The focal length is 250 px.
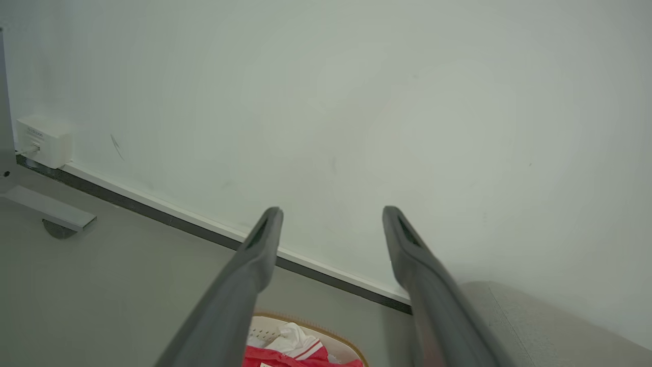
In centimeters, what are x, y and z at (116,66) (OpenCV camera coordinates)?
(-42.0, -25.9, 47.3)

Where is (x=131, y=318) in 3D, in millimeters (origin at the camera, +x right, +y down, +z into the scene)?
(-386, 241, 471)

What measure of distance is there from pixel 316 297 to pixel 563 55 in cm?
80.3

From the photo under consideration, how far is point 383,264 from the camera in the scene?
75.3cm

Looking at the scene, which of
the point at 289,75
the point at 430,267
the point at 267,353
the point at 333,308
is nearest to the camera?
the point at 430,267

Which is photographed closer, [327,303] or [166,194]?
[166,194]

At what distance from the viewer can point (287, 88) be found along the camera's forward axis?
19.49 inches

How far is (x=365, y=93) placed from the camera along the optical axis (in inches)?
19.64

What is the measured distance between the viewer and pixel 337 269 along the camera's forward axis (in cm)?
76.4

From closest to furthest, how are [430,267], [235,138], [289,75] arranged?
[430,267] → [289,75] → [235,138]

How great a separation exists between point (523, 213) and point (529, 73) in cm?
35.7

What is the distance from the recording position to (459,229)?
679 mm

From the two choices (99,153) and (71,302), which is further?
(99,153)

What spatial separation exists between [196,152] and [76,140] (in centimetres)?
28.9

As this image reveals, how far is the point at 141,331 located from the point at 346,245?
19.64 inches

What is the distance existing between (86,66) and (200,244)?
470 millimetres

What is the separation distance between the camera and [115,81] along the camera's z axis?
48.8 cm

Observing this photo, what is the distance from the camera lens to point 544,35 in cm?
43.8

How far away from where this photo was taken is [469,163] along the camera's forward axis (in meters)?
0.576

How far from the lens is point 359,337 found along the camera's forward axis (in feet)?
2.304

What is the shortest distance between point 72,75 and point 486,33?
2.692 feet

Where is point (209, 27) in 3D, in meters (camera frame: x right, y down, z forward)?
(-0.216, -0.308, 0.441)
